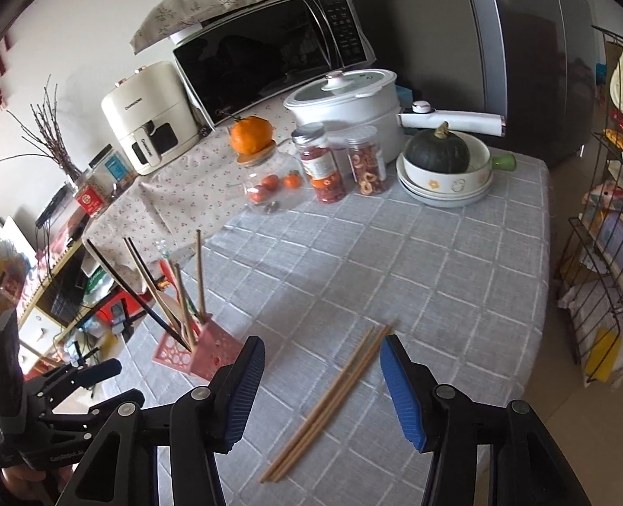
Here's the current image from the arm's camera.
The front-to-back separation from the surface at [534, 182] back to the surface at [263, 97] is 9 in.
For the surface at [187, 408] versus the surface at [295, 266], the deeper object is the surface at [295, 266].
Checking the surface at [366, 162] against the surface at [226, 203], the farther from the camera turns out to be the surface at [226, 203].
Looking through the camera, the surface at [126, 126] is about 21 in away.
The distance of the surface at [187, 408] from the surface at [366, 162] is about 17 in.
Between the surface at [534, 182] and the surface at [126, 126], the distance is 37 in.
